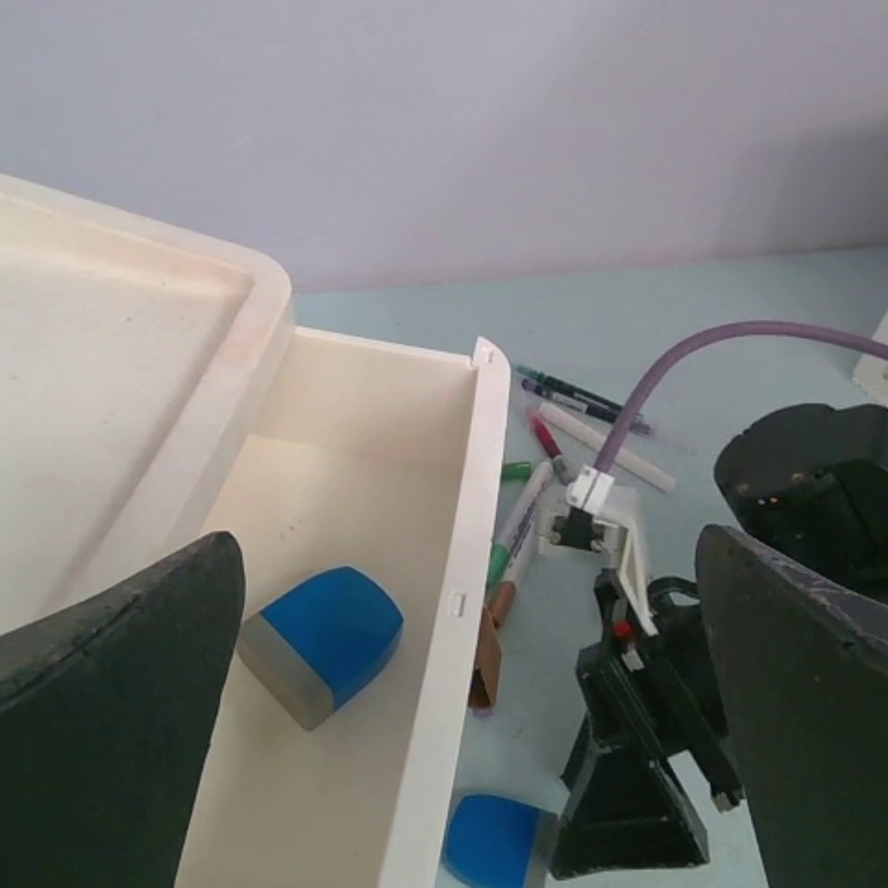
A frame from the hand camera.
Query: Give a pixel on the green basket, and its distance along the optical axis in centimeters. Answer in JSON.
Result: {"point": null, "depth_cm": null}
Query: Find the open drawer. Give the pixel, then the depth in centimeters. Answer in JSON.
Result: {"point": [313, 491], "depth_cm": 35.6}
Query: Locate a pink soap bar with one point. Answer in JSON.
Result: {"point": null}
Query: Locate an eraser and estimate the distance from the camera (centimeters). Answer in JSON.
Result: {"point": [320, 639], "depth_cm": 28.5}
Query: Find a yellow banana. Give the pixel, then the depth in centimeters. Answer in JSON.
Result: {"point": null, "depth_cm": null}
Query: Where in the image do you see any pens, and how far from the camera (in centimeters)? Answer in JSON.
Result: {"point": [526, 518], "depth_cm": 55.6}
